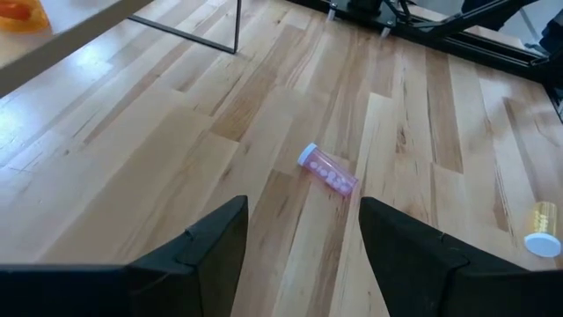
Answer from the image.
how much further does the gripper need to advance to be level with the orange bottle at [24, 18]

2.5 in.

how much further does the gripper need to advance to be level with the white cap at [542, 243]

5.6 in.

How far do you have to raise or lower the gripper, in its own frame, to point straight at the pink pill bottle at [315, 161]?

Down: 1.9 in.

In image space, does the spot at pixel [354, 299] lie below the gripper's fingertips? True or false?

True.

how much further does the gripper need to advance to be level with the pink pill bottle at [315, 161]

7.3 in.

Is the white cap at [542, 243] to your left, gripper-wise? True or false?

False.

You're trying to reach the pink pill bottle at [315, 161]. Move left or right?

Right.

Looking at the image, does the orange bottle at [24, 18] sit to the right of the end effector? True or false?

False.

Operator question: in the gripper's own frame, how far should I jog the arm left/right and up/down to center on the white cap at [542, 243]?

Right: 9.8 in, down: 4.7 in.

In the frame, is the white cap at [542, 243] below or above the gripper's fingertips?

Below.

